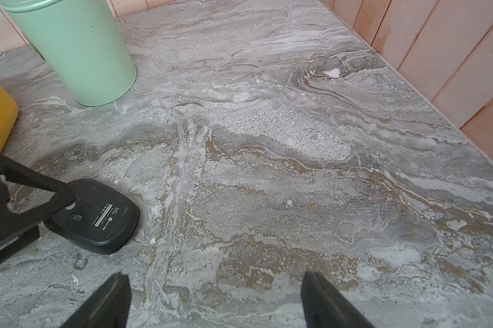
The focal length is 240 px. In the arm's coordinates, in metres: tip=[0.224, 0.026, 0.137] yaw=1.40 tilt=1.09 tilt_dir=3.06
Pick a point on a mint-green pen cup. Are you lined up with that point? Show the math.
Mint-green pen cup: at (68, 36)
Spot straight below the gripper: (245, 309)
Gap right in the image ~ -0.190 m
Gap up in the image ~ 0.255 m
Image right, in the arm's axes = (cos(yaw), sin(yaw)) = (cos(1.40), sin(1.40)) = (0.170, 0.985)
Image up, in the arm's axes = (-sin(yaw), cos(yaw)) = (-0.985, 0.170)
Move = gap right * image right + gap up * image up = -0.190 * (0.170, 0.985) + 0.255 * (-0.985, 0.170) = (-0.283, -0.144) m
Target = tip + move = (0.224, 0.026) + (-0.283, -0.144) = (-0.059, -0.118) m
Distance to move = sqrt((-0.283)**2 + (-0.144)**2) = 0.318 m
Lined up (within 0.02 m)? 0.318 >= 0.02, so no
